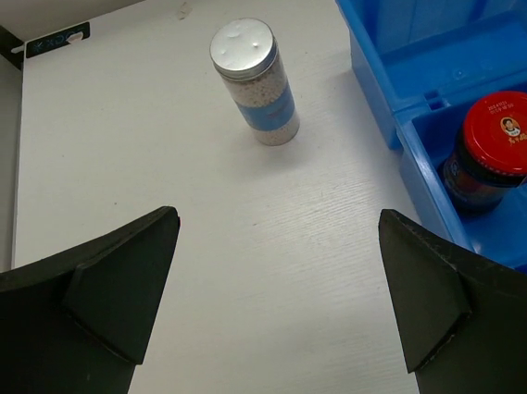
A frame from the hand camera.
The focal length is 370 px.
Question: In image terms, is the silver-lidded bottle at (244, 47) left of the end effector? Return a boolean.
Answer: true

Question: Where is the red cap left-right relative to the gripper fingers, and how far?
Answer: right 16.4 cm

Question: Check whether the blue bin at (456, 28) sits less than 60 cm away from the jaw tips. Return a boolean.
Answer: true

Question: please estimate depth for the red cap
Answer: 25.4 cm

